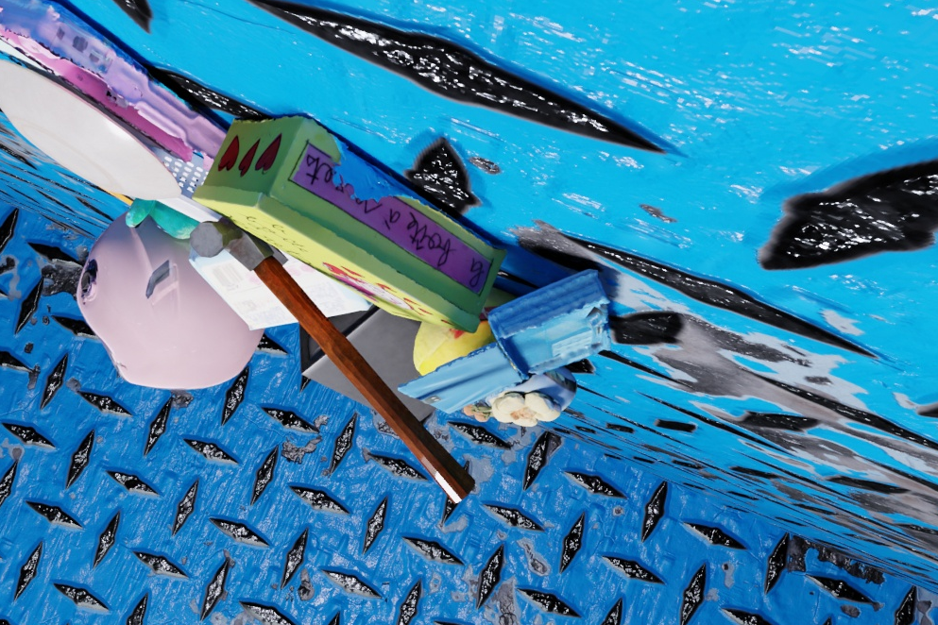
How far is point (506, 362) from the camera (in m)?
0.729
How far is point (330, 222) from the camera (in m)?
0.635
